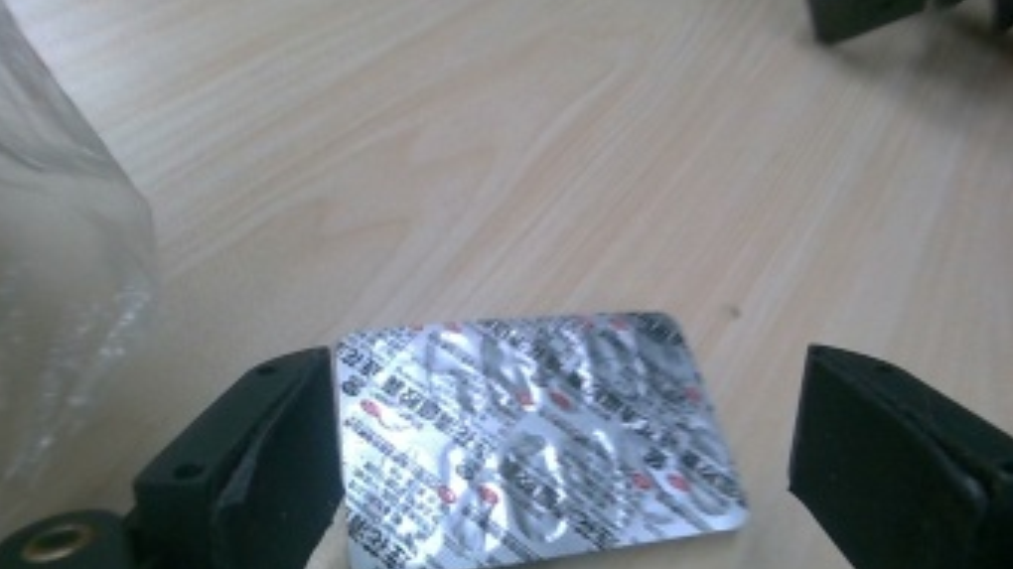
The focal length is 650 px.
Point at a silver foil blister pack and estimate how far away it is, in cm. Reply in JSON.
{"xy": [537, 448], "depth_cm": 13.9}
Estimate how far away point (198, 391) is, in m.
0.143
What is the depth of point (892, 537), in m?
0.079
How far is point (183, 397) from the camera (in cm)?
14.2
